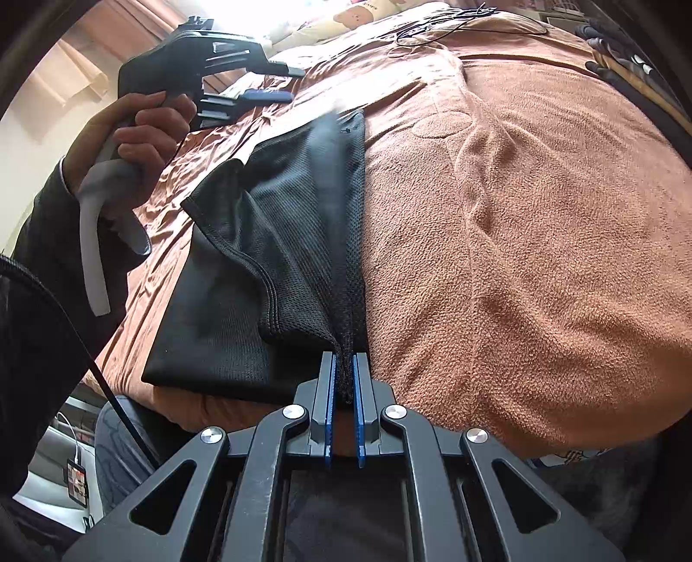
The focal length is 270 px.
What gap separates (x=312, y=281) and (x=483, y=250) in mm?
89

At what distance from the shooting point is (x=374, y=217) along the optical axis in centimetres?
16.4

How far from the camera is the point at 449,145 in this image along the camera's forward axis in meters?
0.162

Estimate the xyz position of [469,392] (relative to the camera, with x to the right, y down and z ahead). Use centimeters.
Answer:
(5.1, 3.9, 9.4)

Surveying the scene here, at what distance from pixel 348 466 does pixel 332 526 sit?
0.036 meters

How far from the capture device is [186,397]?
0.593 feet

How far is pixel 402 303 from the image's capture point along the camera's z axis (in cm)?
12.7

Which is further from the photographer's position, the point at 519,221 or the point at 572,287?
the point at 519,221

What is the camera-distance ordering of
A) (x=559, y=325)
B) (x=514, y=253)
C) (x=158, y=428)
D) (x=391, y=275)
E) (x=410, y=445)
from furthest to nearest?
(x=158, y=428), (x=391, y=275), (x=514, y=253), (x=559, y=325), (x=410, y=445)

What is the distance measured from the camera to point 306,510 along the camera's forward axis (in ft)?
0.352

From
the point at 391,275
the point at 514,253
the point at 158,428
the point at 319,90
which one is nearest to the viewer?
the point at 514,253

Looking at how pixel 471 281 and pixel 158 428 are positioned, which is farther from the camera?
pixel 158 428

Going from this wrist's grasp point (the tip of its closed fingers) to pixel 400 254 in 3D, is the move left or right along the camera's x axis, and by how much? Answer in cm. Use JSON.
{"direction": "right", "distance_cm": 3.0}

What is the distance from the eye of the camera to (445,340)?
109 mm

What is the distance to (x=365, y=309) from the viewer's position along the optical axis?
137mm

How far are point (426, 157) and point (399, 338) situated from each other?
13.2 cm

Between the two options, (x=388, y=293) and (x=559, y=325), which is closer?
(x=559, y=325)

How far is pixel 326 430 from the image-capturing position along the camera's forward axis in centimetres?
7.2

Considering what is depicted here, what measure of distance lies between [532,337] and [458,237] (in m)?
0.064

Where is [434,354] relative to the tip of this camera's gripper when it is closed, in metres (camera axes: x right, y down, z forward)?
(0.039, -0.011, -0.020)

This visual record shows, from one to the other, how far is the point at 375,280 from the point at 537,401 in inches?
3.93

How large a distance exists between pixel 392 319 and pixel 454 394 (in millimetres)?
46

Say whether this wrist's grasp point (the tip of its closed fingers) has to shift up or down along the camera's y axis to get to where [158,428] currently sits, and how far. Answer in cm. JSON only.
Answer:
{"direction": "down", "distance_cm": 12.4}

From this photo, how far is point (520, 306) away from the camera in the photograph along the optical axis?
94 millimetres

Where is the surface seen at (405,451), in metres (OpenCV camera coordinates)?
(0.017, 0.042, 0.062)

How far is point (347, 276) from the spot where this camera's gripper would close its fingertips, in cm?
4.9

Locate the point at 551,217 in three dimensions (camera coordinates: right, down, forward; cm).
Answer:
(10.8, -4.0, 10.3)
